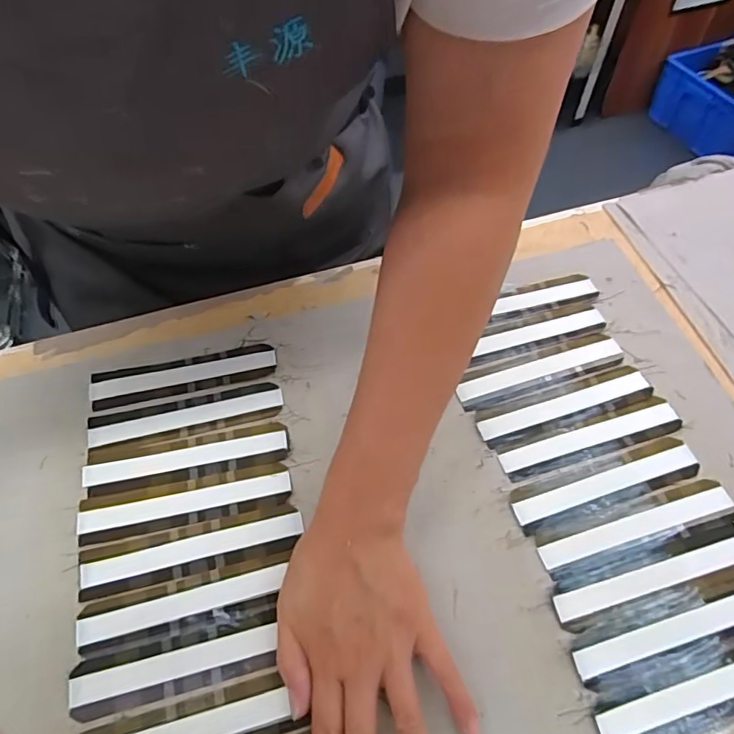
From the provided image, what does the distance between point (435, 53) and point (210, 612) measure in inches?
13.22

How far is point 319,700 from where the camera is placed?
0.296 m

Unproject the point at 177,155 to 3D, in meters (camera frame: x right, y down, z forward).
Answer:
(-0.089, -0.099, 0.251)

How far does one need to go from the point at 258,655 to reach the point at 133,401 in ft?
0.684

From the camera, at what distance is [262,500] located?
0.370 m

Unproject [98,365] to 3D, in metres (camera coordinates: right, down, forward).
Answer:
(-0.213, -0.001, 0.425)

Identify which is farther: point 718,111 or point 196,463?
point 718,111

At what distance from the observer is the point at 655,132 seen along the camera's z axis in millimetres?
1701

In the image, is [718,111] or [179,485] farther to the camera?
[718,111]

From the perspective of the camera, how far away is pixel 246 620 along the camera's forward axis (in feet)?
1.091

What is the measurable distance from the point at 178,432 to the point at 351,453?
0.516ft

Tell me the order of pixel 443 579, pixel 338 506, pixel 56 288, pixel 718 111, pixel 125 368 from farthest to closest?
pixel 718 111, pixel 56 288, pixel 125 368, pixel 443 579, pixel 338 506

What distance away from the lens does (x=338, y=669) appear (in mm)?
298

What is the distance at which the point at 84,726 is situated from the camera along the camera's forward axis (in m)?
0.299

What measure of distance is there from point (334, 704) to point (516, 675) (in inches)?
4.24

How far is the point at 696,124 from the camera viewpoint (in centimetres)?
160.4

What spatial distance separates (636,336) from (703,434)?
9.0 centimetres

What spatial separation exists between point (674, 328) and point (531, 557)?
0.235 metres

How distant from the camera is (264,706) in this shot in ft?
1.002

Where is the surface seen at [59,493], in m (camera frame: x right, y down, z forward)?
(-0.214, 0.088, 0.371)

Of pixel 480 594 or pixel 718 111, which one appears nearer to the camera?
pixel 480 594

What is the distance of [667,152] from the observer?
1685mm

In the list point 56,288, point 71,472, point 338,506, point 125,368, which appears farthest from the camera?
point 56,288
